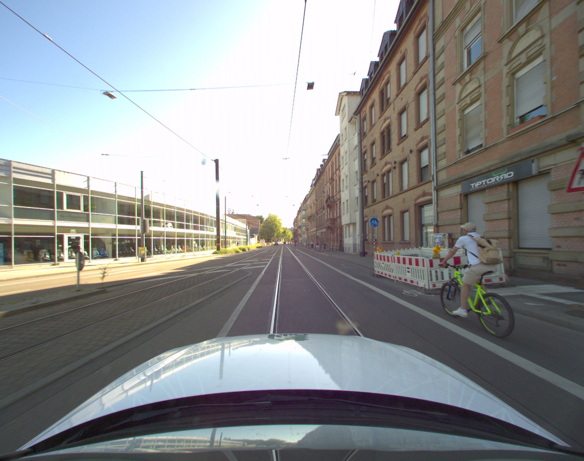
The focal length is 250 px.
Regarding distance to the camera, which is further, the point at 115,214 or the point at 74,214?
the point at 115,214

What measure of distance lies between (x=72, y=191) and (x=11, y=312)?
19861 mm

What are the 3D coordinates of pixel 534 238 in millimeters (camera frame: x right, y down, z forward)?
(7924, 286, 8295)

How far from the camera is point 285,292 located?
7.09 meters

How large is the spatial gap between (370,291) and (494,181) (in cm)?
644

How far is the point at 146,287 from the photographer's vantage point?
318 inches

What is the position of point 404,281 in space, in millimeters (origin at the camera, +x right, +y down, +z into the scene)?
(4172, 1911, 9221)

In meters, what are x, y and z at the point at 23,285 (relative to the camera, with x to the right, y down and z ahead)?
(-10.99, 2.23, 9.64)

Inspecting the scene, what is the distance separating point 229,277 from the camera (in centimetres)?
1019

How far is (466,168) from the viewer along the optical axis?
10947 millimetres

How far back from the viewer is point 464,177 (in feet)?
35.4

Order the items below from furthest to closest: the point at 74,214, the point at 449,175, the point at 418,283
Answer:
the point at 74,214, the point at 449,175, the point at 418,283

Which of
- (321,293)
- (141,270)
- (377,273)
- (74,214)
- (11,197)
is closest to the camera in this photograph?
(321,293)

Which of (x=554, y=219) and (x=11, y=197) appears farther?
(x=11, y=197)

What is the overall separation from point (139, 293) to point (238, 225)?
196 feet

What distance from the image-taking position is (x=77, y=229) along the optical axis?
2028 cm

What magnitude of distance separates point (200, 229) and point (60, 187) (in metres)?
21.0

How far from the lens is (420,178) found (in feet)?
48.1

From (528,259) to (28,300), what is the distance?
14579 mm

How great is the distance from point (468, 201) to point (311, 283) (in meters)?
8.14

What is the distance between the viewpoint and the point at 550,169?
24.5ft

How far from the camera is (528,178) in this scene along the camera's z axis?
8527 mm

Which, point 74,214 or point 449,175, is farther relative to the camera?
point 74,214
